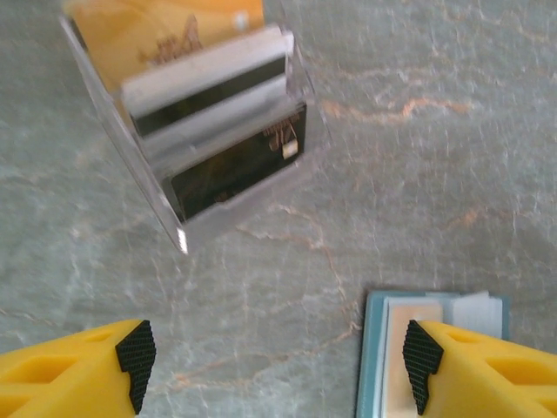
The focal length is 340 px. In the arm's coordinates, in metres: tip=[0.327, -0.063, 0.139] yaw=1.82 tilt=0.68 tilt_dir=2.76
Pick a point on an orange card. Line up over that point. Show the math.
Orange card: pixel (157, 30)
Spot straight below the gripper: (192, 284)
Error right in the picture ≈ -0.028 m
Error up in the picture ≈ 0.123 m
Picture right, in the arm's axes = (cos(yaw), sin(yaw)) = (cos(1.82), sin(1.82)) = (-0.247, 0.969)
Picture up, in the arm's axes = (-sin(yaw), cos(yaw)) = (-0.969, -0.247)
Move = error right × picture right + error up × picture up = -0.028 × (-0.247, 0.969) + 0.123 × (-0.969, -0.247) = (-0.112, -0.058) m
Goal = tip + move = (0.327, -0.063) + (-0.112, -0.058) = (0.215, -0.121) m
Distance to move = √((-0.112)² + (-0.058)²) = 0.126 m
Already lined up (within 0.02 m)? 0.126 ≥ 0.02, so no
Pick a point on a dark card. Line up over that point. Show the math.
Dark card: pixel (231, 169)
Spot straight below the gripper: (192, 284)
Error right in the picture ≈ 0.012 m
Error up in the picture ≈ 0.064 m
Picture right, in the arm's axes = (cos(yaw), sin(yaw)) = (cos(1.82), sin(1.82)) = (-0.247, 0.969)
Picture up, in the arm's axes = (-sin(yaw), cos(yaw)) = (-0.969, -0.247)
Move = error right × picture right + error up × picture up = 0.012 × (-0.247, 0.969) + 0.064 × (-0.969, -0.247) = (-0.065, -0.004) m
Goal = tip + move = (0.327, -0.063) + (-0.065, -0.004) = (0.262, -0.067) m
Distance to move = √((-0.065)² + (-0.004)²) = 0.065 m
Already lined up (within 0.02 m)? 0.065 ≥ 0.02, so no
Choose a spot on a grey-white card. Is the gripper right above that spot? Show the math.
Grey-white card: pixel (204, 83)
Spot straight below the gripper: (192, 284)
Error right in the picture ≈ -0.006 m, ignoring height (the point only appears right of the landing spot because of the viewpoint)
Error up in the picture ≈ 0.101 m
Picture right, in the arm's axes = (cos(yaw), sin(yaw)) = (cos(1.82), sin(1.82)) = (-0.247, 0.969)
Picture up, in the arm's axes = (-sin(yaw), cos(yaw)) = (-0.969, -0.247)
Move = error right × picture right + error up × picture up = -0.006 × (-0.247, 0.969) + 0.101 × (-0.969, -0.247) = (-0.096, -0.031) m
Goal = tip + move = (0.327, -0.063) + (-0.096, -0.031) = (0.231, -0.094) m
Distance to move = √((-0.096)² + (-0.031)²) = 0.101 m
Lined up (within 0.02 m)? 0.101 ≥ 0.02, so no
